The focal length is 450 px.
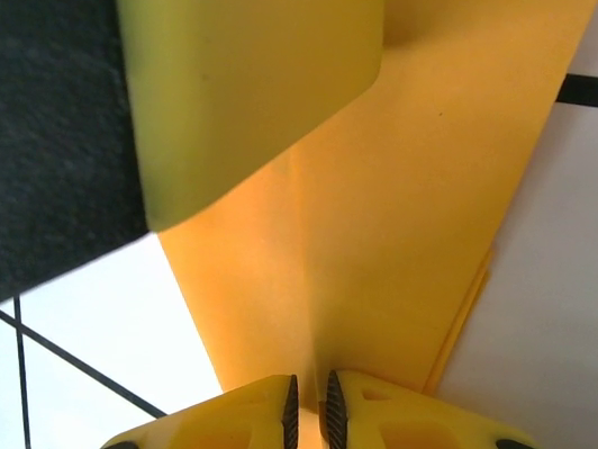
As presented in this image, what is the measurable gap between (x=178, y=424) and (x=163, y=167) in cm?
5.1

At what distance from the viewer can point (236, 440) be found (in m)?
0.069

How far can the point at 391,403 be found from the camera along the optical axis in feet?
0.241

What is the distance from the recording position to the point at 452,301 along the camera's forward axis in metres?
0.075

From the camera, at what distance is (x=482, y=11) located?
63mm

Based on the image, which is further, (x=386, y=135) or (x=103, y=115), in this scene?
(x=386, y=135)

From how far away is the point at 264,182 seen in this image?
0.087 m

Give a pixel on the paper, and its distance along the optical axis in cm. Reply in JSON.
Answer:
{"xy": [429, 206], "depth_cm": 7.2}

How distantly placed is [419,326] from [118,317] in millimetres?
88

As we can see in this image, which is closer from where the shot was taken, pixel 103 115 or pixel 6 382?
pixel 103 115

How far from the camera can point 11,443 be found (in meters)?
0.180

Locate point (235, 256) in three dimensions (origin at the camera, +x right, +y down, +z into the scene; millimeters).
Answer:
(-13, 7, 95)

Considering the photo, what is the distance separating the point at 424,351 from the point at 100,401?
0.111m

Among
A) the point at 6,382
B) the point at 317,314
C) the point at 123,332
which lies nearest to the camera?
the point at 317,314

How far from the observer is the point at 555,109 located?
0.064 m

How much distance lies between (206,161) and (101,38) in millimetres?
11

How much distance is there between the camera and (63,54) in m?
0.030

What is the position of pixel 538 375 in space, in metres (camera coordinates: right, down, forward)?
(0.040, 0.025, 0.073)
